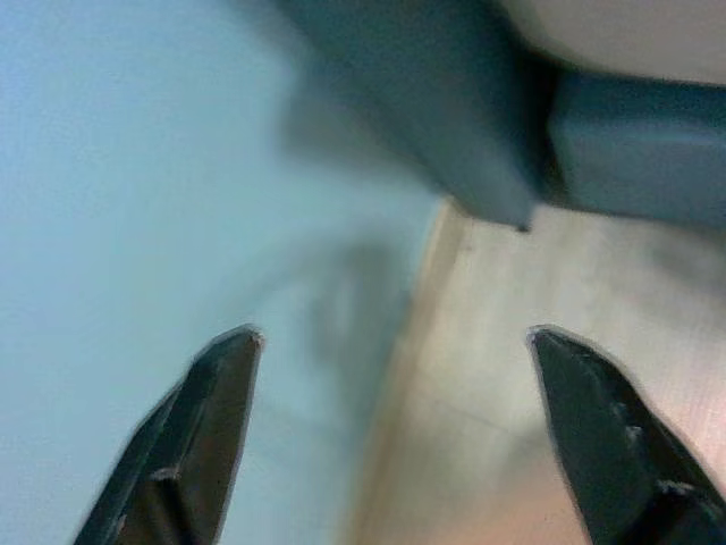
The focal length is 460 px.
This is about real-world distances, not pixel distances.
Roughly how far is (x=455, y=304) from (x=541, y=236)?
0.515ft

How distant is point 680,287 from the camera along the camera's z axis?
52.7cm

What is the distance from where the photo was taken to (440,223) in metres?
0.575

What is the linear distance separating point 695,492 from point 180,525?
0.076m

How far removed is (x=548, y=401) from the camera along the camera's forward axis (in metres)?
0.104

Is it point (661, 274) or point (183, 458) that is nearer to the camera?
point (183, 458)

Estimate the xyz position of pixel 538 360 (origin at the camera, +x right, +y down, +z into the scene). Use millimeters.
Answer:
(41, 22, 112)

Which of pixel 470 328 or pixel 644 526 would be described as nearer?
pixel 644 526

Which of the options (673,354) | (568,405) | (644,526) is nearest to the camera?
(644,526)

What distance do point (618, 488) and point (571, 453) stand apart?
0.016 m

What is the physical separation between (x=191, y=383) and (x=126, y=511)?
0.94 inches

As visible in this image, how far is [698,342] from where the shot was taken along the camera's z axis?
50.4 cm

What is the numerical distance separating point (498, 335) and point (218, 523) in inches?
22.79

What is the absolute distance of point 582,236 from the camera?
0.595 meters

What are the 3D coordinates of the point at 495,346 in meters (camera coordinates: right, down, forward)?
(0.171, 0.101, 0.621)

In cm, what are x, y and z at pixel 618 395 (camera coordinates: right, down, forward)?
(4.3, 2.2, 8.0)

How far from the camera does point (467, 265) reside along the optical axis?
23.57 inches

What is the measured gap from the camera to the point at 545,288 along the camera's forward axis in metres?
0.607

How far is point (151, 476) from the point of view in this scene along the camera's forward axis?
0.222ft

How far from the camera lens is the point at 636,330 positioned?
1.756 ft

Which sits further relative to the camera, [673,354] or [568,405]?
[673,354]

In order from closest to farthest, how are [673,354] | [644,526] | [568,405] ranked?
[644,526] → [568,405] → [673,354]
